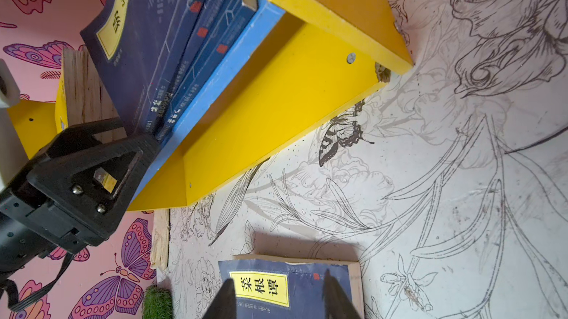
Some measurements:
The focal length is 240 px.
Of two statements, 'the navy book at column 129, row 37 is left of the centre' and 'the navy book is right of the centre', which is false, the first or the second?
Answer: The second
If every pixel's x were replaced by width minus x, which side would the navy book land on, left or right?
Answer: Right
